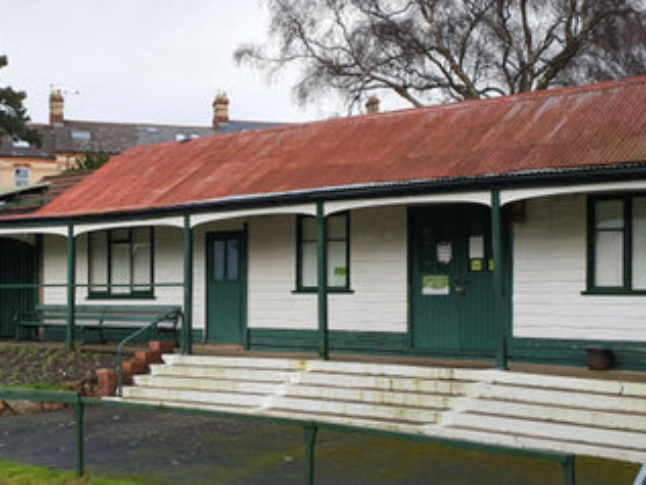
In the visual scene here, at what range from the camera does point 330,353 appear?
16.1 meters

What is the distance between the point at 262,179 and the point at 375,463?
7.75 m

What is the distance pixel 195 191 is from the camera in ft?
56.4

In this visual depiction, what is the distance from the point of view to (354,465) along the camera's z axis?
32.0ft

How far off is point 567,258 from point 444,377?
8.34ft

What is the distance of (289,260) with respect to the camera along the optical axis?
16.8 metres

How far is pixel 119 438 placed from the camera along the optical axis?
1120cm

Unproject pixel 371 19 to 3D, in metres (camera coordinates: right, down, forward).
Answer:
(1.66, -7.83, 34.09)

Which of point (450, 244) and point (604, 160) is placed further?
point (450, 244)

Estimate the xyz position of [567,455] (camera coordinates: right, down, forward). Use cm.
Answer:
(152, 134, 612)

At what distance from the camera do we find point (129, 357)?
1648 centimetres

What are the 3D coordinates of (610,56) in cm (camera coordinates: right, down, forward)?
(924, -601, 3204)

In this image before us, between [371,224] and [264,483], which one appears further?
[371,224]

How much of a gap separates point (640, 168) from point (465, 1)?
2255cm

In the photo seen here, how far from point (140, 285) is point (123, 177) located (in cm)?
356

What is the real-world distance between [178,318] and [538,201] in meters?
7.12

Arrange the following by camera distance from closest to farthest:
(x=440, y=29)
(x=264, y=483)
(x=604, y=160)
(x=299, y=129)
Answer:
(x=264, y=483) → (x=604, y=160) → (x=299, y=129) → (x=440, y=29)

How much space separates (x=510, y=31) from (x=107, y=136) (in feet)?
116

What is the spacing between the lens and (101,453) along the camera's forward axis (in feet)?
33.8

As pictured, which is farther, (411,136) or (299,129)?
(299,129)

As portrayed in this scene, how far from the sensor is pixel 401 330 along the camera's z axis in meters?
15.4

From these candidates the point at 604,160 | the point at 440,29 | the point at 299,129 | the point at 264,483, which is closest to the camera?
the point at 264,483

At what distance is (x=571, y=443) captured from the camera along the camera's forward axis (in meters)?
10.9
